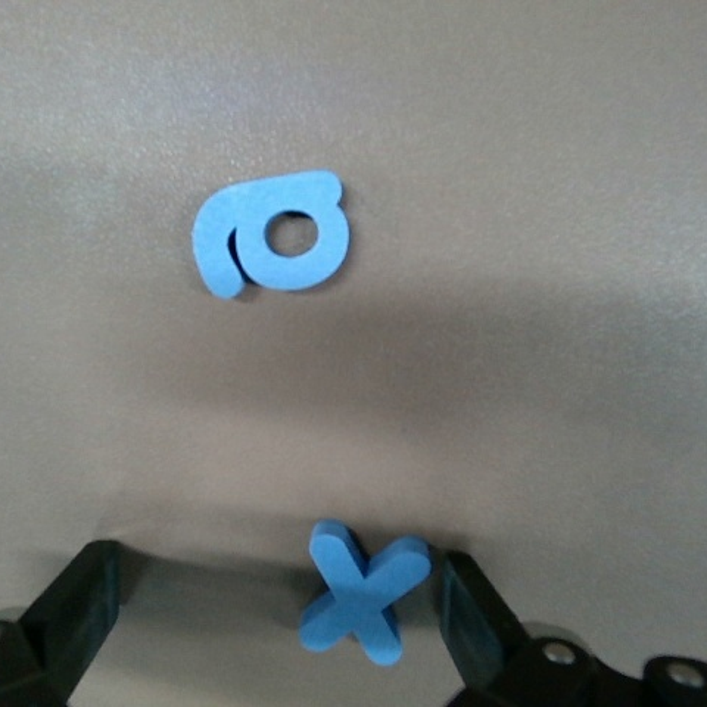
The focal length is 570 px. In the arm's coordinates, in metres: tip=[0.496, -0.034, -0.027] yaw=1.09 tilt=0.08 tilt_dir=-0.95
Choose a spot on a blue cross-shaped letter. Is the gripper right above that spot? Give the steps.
Blue cross-shaped letter: pixel (360, 597)
Going straight down, the gripper lands at: (281, 575)
Gap right in the picture: about 0.022 m
Gap up in the picture: about 0.010 m (measured parallel to the ground, though from here the point appears below the landing spot)
Picture right, in the arm's axes = (cos(yaw), sin(yaw)) = (cos(1.09), sin(1.09)) = (0.462, 0.887)
Picture up, in the arm's axes = (-sin(yaw), cos(yaw)) = (-0.887, 0.462)
Move = gap right * picture right + gap up * picture up = 0.022 * (0.462, 0.887) + 0.010 * (-0.887, 0.462) = (0.001, 0.024) m
Goal = tip + move = (0.496, -0.034) + (0.001, 0.024) = (0.497, -0.010) m
Length of the move = sqrt(0.001^2 + 0.024^2) = 0.024 m
Lined up (within 0.02 m)? 0.024 >= 0.02, so no
